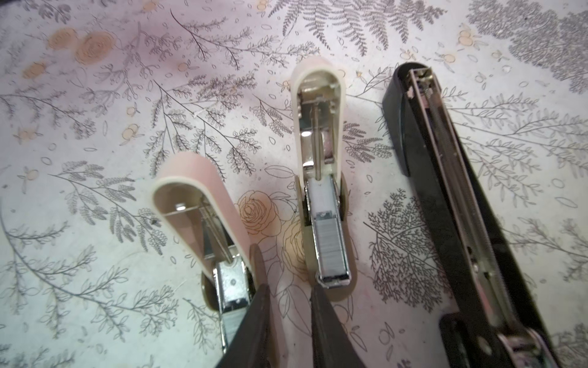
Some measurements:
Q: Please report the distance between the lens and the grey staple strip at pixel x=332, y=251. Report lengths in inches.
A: About 4 in.
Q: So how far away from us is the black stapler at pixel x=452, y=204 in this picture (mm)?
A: About 103 mm.
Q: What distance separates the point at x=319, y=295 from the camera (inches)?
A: About 3 in.
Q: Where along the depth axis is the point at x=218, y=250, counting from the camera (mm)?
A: About 96 mm.
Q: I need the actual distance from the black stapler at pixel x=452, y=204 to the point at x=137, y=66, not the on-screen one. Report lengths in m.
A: About 0.26 m.
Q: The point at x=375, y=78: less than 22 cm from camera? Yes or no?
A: Yes.
